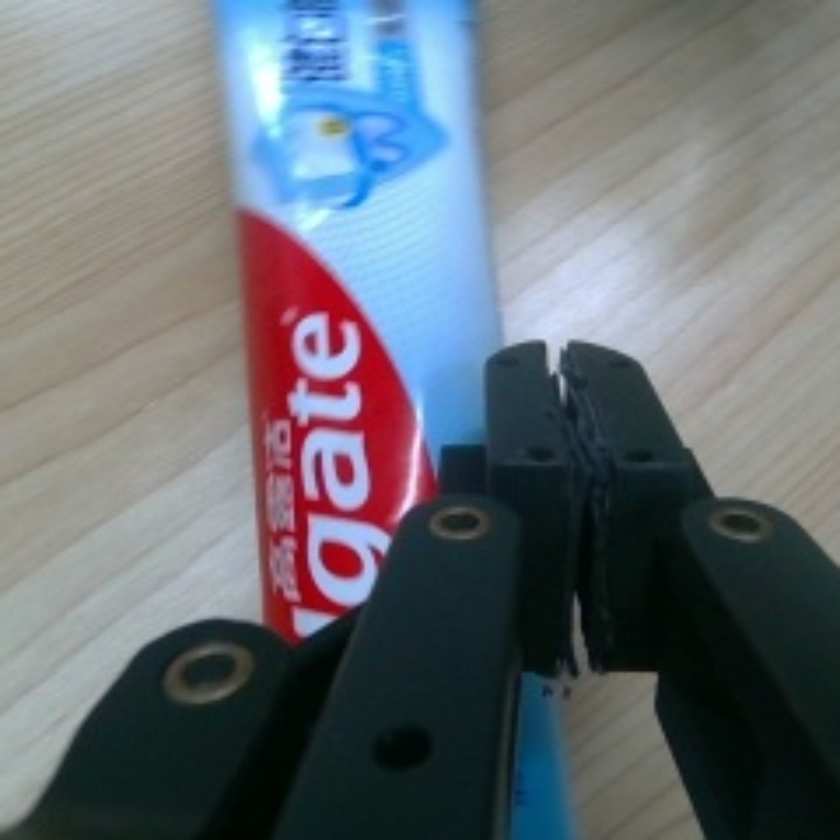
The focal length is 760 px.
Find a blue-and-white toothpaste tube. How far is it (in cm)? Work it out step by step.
Location: (351, 71)
Opposite edges: (247, 321), (494, 301)
Apparent size = √((494 - 247)² + (321 - 301)²) = 248 px
True size ≈ 4.1 cm
Depth = focal length · true size / apparent size = 760 · 4.1 / 248 = 12.6 cm
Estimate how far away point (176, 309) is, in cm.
14.1
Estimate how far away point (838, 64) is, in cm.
17.9
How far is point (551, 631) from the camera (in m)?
0.08
